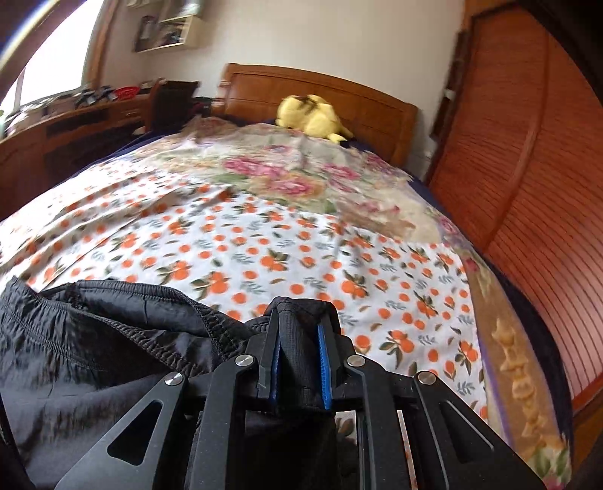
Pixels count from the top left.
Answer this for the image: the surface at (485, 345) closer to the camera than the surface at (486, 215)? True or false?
true

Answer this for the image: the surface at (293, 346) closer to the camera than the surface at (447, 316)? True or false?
true

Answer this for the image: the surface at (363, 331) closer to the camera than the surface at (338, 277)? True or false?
true

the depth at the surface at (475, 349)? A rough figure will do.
around 290 mm

